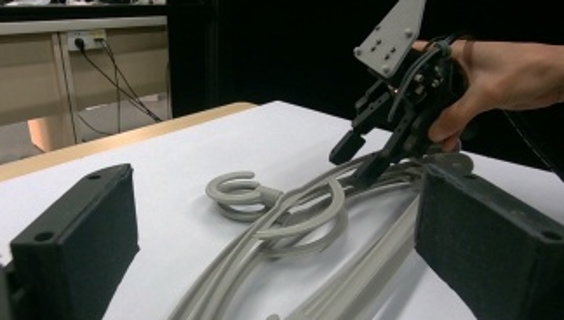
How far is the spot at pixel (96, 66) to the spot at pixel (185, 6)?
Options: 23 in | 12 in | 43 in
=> 23 in
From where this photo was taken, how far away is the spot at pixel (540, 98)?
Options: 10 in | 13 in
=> 13 in
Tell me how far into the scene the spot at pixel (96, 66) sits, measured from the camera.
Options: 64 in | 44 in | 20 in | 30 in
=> 64 in
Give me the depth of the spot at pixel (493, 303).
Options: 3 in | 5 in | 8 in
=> 3 in
